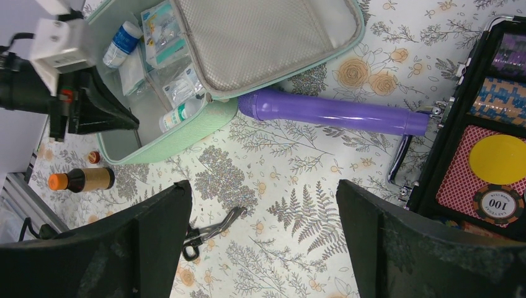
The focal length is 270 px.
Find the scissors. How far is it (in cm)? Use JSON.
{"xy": [198, 235], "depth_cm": 44.4}
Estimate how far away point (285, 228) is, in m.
0.384
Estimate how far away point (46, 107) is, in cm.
29.3
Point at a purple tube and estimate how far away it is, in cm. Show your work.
Position in the image: (265, 105)
Edges: (239, 101), (428, 122)
Apparent size = √((428 - 239)² + (122 - 101)²) = 190 px
Actual size ≈ 22.8 cm
Distance = focal length · actual size / apparent size = 270 · 22.8 / 190 = 32.4 cm
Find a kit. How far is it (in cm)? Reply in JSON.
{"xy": [466, 192], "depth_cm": 27.8}
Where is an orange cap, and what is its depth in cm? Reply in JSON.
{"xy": [57, 182], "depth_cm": 44.6}
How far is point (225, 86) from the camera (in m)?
0.332
